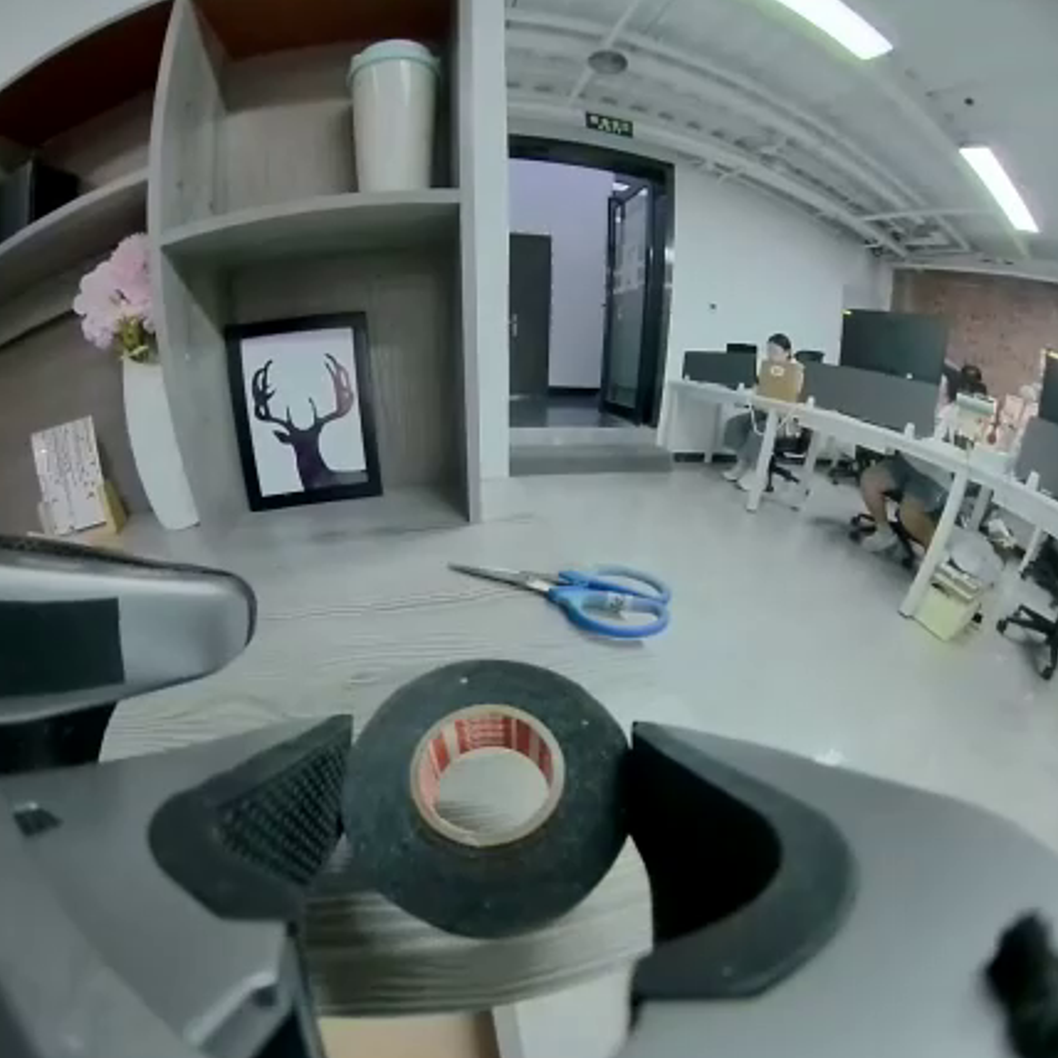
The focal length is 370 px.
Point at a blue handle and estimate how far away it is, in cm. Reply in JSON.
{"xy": [592, 579], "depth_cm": 24.2}
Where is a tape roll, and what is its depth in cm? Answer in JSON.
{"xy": [475, 873], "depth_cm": 6.5}
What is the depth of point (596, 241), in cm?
293.0
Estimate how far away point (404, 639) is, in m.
0.21
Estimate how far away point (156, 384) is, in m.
0.28
